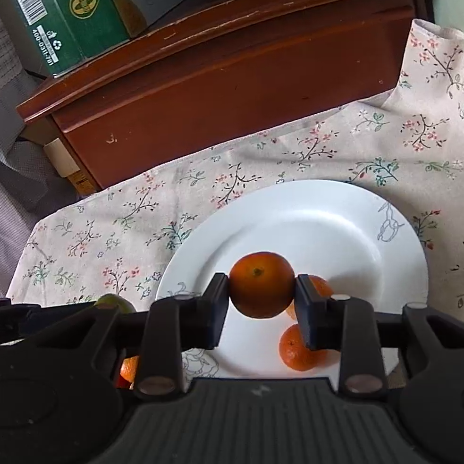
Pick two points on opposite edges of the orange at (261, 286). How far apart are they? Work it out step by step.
Real span ≈ 2.7 cm
Endpoints: (261, 252), (261, 318)
Apparent span = 318 − 252 = 66 px
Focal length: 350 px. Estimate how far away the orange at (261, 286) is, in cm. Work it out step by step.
Distance from the camera = focal length × real span / apparent span = 350 × 2.7 / 66 = 14.3 cm
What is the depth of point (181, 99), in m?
0.366
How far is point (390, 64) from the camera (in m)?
0.343
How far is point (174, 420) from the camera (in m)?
0.047
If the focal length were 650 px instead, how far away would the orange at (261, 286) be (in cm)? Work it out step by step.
Distance from the camera = focal length × real span / apparent span = 650 × 2.7 / 66 = 26.6 cm
